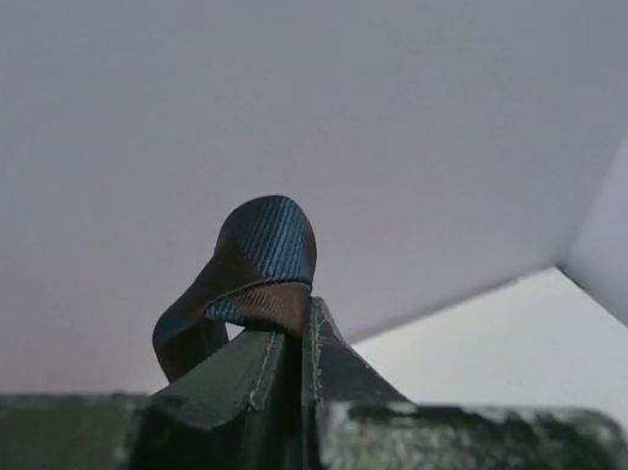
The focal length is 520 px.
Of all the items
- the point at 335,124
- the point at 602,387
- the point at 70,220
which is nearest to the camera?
the point at 70,220

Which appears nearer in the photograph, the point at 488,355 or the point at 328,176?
the point at 328,176

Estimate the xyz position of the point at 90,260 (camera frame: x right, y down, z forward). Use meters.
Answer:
(-0.231, 0.027, 0.539)

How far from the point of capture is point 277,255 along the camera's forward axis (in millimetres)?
125

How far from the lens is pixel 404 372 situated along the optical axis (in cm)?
81.3

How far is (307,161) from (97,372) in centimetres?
36.7

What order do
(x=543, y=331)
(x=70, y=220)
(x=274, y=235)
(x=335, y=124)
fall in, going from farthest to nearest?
(x=543, y=331) → (x=335, y=124) → (x=70, y=220) → (x=274, y=235)

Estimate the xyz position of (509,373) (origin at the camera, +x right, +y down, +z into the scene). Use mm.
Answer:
(313, 221, 819)

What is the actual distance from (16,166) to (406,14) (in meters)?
0.40

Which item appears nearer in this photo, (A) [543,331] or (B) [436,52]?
(B) [436,52]

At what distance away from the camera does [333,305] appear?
777 millimetres

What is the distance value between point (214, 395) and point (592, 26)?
768mm

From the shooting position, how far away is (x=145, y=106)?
1.534ft

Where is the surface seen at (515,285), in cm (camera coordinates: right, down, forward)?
(38.2, 9.7, 97.7)

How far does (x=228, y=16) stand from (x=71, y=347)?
40.6cm

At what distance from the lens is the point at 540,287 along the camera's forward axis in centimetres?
97.6

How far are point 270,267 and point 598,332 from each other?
0.94m

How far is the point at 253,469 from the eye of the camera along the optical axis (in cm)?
6.6

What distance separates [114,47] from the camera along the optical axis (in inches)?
16.78

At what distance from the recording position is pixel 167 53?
1.475 feet

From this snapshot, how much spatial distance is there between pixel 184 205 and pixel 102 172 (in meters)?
0.09

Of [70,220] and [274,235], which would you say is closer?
[274,235]

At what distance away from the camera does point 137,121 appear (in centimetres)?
47.4
